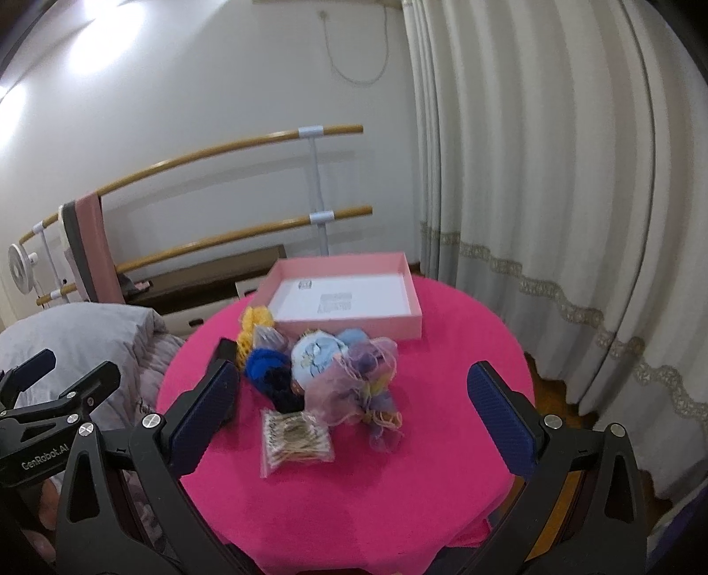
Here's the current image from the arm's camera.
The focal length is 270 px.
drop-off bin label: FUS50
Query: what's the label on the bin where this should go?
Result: it's FUS50.
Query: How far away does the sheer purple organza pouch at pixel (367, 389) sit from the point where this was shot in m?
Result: 0.29 m
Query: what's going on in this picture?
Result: a gripper's jaws reach toward a round table with a bright pink cloth, holding a pile of colorful soft items, a clear packet of thin sticks and a pink box, with a bed, wooden rails and a long curtain around it.
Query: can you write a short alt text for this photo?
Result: robot gripper facing a pink-covered round table with a pile of fabric items and an open box.
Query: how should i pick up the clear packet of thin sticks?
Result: grip it gently across the middle so the sticks don't snap or spill out.
